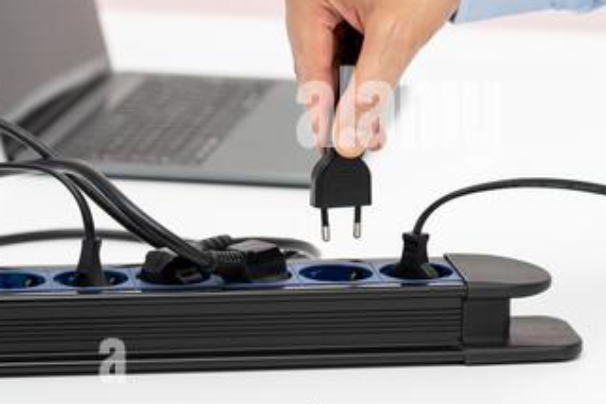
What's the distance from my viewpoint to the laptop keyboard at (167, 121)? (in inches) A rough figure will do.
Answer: roughly 68 inches
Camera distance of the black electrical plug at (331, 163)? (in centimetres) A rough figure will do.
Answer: roughly 132 centimetres
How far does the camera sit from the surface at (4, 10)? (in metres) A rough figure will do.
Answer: roughly 1.68 metres
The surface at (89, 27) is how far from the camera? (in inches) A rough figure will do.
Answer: roughly 74 inches
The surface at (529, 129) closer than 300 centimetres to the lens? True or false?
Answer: true
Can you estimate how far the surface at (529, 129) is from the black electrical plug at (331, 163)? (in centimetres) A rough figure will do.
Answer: roughly 48 centimetres
